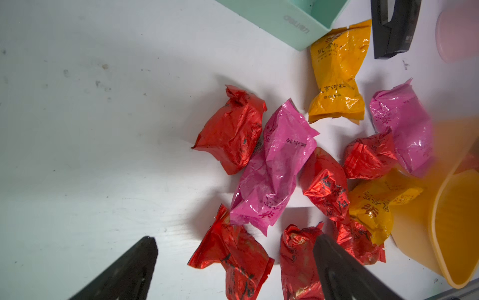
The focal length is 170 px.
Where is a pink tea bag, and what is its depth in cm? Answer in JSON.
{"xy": [267, 185], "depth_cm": 15.5}
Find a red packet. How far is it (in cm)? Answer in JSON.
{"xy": [228, 136], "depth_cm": 14.9}
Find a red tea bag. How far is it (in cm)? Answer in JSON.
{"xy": [370, 154], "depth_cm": 20.1}
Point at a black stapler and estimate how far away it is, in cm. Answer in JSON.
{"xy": [393, 33], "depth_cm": 23.5}
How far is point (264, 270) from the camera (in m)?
0.16
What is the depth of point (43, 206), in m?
0.13
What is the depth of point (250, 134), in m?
0.16
